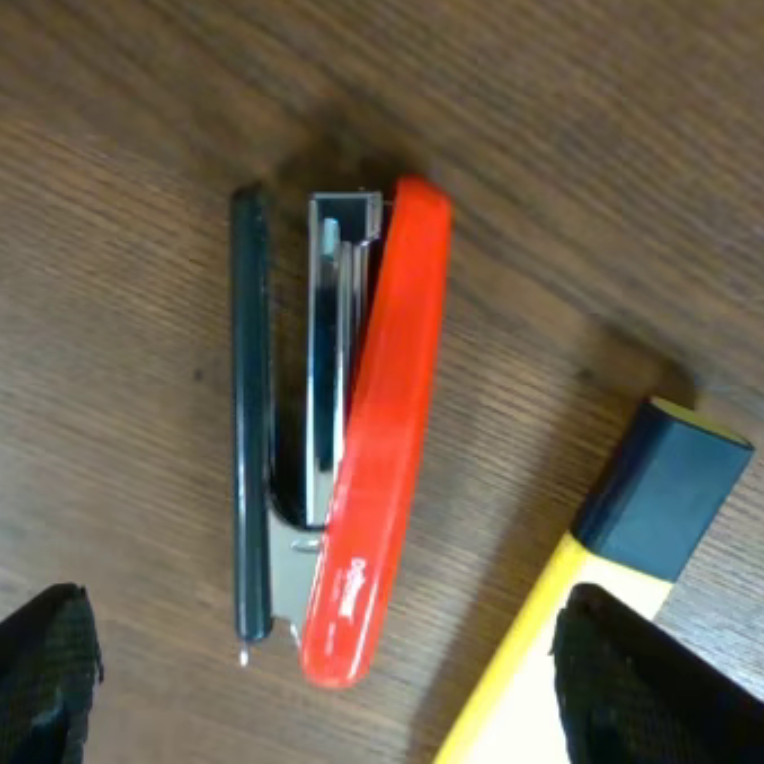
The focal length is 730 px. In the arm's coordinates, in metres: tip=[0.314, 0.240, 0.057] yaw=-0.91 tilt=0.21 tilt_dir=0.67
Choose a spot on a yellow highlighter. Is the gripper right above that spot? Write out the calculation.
Yellow highlighter: pixel (681, 458)
Spot straight below the gripper: (330, 478)
Offset right in the image: about 0.070 m
Offset up in the image: about 0.002 m
Image right, in the arm's axes = (cos(yaw), sin(yaw)) = (cos(-0.91), sin(-0.91)) = (0.614, -0.790)
Image up, in the arm's axes = (-sin(yaw), cos(yaw)) = (0.790, 0.614)
Move = offset right * image right + offset up * image up = 0.070 * (0.614, -0.790) + 0.002 * (0.790, 0.614) = (0.045, -0.054) m
Goal = tip + move = (0.314, 0.240) + (0.045, -0.054) = (0.359, 0.186) m
Distance to move = sqrt(0.045^2 + (-0.054)^2) = 0.070 m
Lined up (within 0.02 m)? 0.070 >= 0.02, so no
